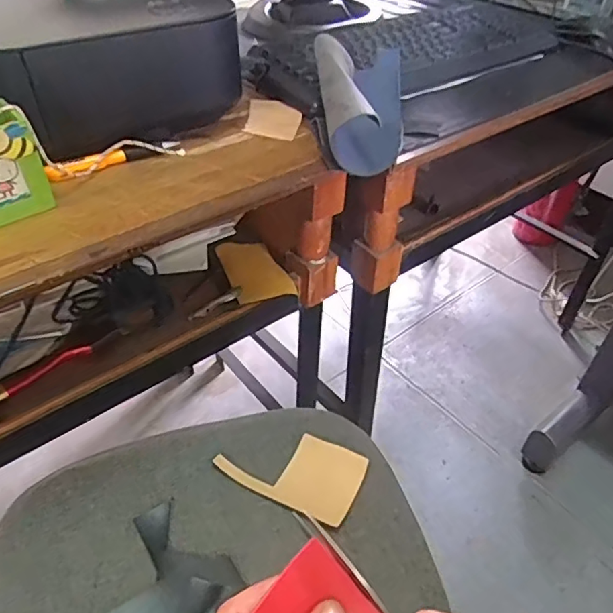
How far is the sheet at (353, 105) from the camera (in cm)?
55.7
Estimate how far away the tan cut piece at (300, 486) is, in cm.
56.2
